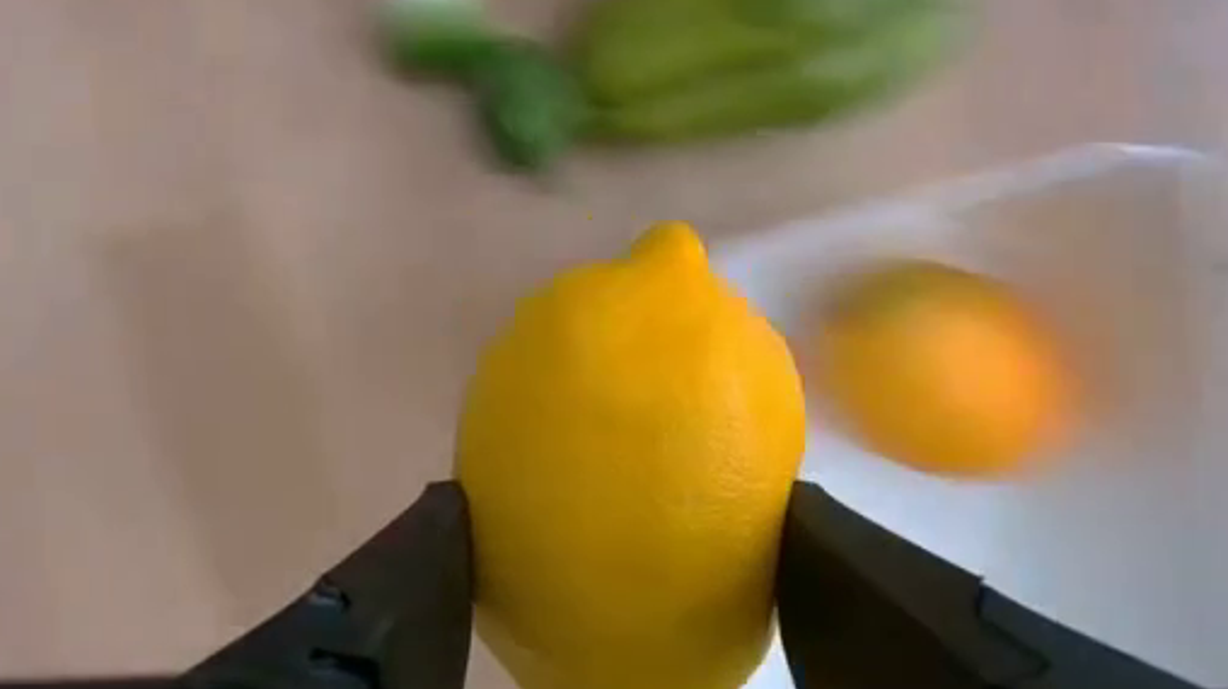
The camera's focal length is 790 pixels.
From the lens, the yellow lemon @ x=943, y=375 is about 20.2 centimeters away.
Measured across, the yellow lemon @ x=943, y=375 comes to 6.6 centimeters.
